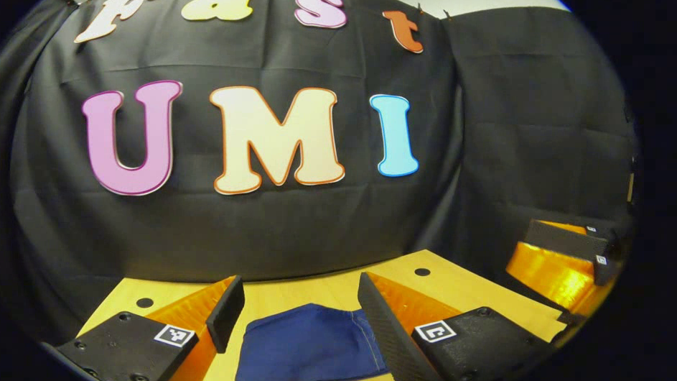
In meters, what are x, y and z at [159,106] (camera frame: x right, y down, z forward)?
(-0.396, -0.216, 0.369)

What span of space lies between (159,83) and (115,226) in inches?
17.00

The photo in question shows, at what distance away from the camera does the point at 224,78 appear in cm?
43.1

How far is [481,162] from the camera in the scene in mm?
802

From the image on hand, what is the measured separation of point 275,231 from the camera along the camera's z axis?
58.4 centimetres

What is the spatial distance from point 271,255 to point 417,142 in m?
0.626

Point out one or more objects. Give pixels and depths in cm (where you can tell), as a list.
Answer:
- wooden table [335,291]: 59.6 cm
- jeans [306,347]

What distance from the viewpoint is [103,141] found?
0.312m

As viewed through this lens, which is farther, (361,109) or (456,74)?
(456,74)

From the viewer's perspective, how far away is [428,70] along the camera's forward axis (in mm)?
733

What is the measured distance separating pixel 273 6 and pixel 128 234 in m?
0.826

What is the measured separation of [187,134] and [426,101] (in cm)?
78.1

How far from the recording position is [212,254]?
20.65 inches

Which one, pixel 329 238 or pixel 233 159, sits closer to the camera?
pixel 233 159

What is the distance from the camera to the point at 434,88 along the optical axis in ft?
2.482

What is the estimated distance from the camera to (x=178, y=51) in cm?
35.2

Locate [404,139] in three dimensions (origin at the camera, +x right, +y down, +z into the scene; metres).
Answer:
(0.221, -0.184, 0.718)

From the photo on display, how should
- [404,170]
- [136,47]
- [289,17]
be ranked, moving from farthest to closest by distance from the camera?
[404,170]
[289,17]
[136,47]
